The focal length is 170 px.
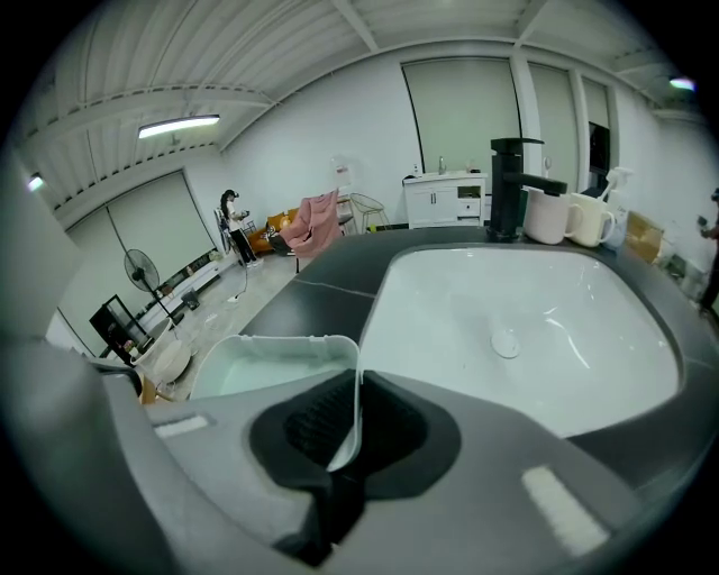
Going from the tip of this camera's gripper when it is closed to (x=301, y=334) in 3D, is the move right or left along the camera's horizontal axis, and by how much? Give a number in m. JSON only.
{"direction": "left", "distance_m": 0.067}

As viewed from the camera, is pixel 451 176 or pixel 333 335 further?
pixel 451 176

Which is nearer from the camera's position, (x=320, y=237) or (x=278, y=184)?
(x=320, y=237)

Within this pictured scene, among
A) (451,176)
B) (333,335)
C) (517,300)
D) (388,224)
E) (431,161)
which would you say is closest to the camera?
(333,335)

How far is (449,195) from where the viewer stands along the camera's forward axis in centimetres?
179.8

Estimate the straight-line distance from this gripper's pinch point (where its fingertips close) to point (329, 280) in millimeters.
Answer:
199

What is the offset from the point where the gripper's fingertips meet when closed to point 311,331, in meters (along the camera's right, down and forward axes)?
(-0.053, 0.002, 0.092)

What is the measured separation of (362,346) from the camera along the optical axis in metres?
0.171

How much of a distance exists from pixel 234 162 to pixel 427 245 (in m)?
4.779

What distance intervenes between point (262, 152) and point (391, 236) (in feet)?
12.798

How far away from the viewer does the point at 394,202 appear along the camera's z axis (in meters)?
2.495

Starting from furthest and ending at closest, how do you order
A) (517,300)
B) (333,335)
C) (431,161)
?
(431,161), (517,300), (333,335)

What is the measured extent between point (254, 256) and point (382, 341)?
385.1 cm

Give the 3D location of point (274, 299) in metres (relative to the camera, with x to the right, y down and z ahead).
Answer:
(-0.152, 0.022, 0.278)

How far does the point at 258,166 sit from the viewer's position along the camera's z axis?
274.7cm

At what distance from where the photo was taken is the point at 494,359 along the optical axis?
237 mm

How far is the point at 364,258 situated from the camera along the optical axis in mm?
327

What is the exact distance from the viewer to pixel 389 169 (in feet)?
7.336

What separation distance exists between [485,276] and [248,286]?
9.225 ft

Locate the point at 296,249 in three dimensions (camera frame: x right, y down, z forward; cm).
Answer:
(-78.7, -44.3, 194.4)

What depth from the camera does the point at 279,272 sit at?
2.420 meters

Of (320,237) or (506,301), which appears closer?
(506,301)

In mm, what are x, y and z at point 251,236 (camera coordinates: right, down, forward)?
(-2411, -1099, 3251)

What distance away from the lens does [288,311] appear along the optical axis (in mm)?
241

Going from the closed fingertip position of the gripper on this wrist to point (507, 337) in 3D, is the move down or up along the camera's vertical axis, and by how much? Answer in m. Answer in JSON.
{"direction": "down", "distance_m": 0.043}

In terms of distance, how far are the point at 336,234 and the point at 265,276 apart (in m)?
1.328

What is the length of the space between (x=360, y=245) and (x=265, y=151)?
3806 mm
